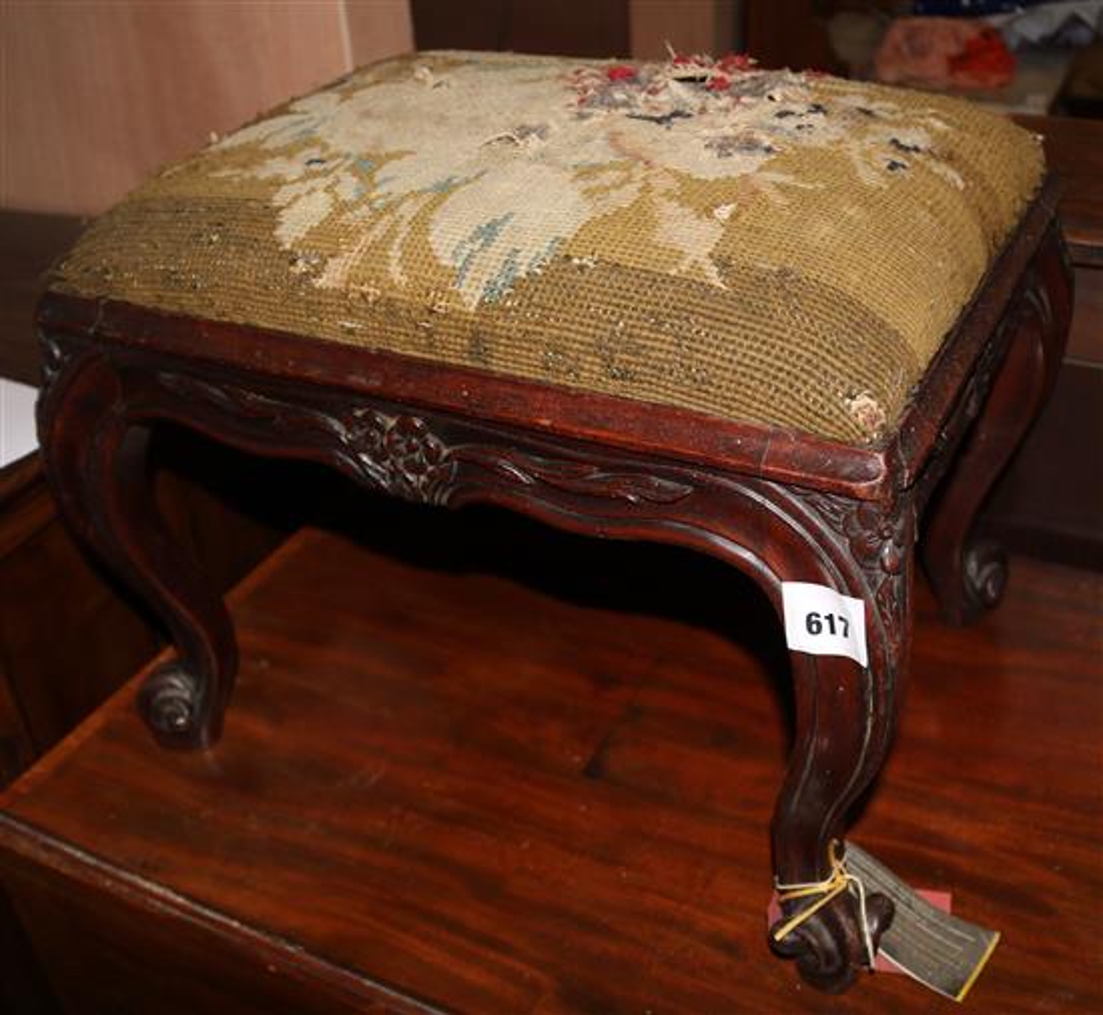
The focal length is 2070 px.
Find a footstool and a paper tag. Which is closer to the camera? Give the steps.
Footstool: pixel (592, 358), depth ≈ 85.0 cm
Paper tag: pixel (925, 933), depth ≈ 98.4 cm
Comparison: 85.0 < 98.4
Answer: footstool
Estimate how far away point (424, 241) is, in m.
0.895
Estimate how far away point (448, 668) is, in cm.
121.1
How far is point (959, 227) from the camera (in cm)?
90.8
